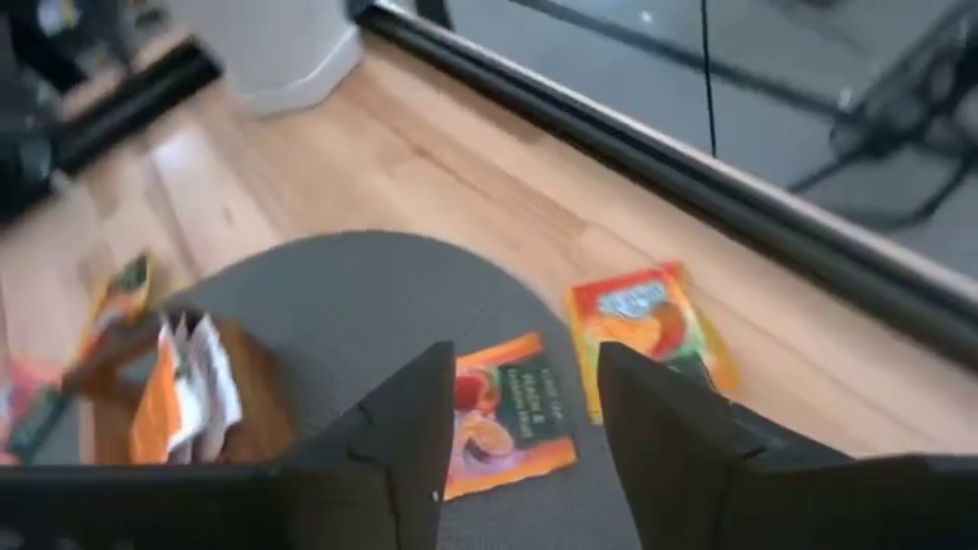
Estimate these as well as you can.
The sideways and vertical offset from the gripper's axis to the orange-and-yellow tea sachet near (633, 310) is 6.2 centimeters to the right and 4.6 centimeters down.
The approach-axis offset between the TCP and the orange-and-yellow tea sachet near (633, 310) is 12.8 centimeters.
